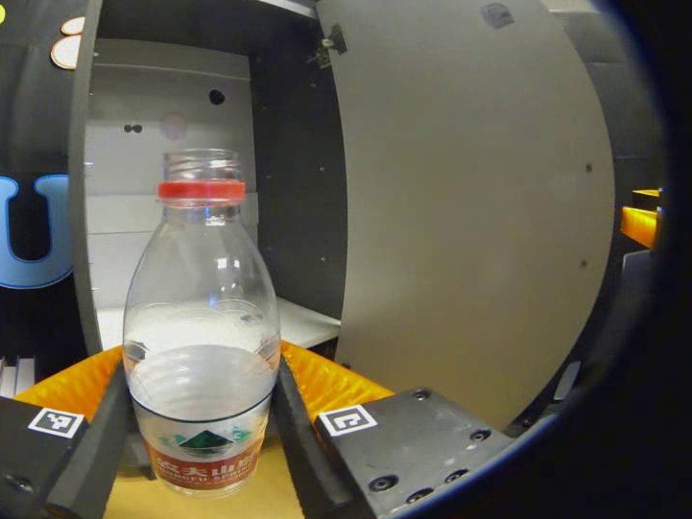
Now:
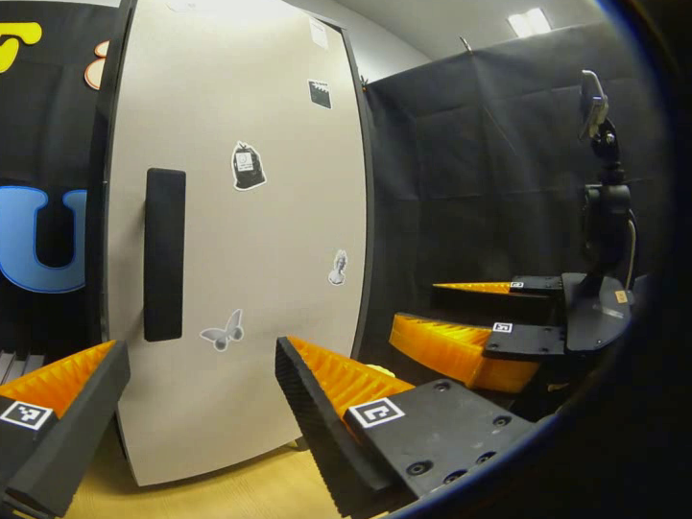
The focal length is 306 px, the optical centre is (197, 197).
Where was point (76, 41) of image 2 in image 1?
[41, 20]
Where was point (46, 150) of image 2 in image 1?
[13, 135]
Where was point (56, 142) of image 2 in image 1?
[23, 126]
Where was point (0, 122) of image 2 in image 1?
out of view
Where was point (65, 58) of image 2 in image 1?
[30, 37]
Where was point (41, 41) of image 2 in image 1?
[4, 23]
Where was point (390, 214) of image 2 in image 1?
hidden
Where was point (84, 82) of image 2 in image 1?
[51, 62]
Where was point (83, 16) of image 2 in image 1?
out of view
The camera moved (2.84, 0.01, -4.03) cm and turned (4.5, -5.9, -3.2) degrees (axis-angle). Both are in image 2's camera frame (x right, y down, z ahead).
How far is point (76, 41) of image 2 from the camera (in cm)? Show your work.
Match in image 1: (41, 20)
Lens distortion: too large to triangulate
Estimated depth: about 82.9 cm
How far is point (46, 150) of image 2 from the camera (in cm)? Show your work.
Match in image 1: (13, 135)
Lens distortion: too large to triangulate
Estimated depth: about 73.8 cm
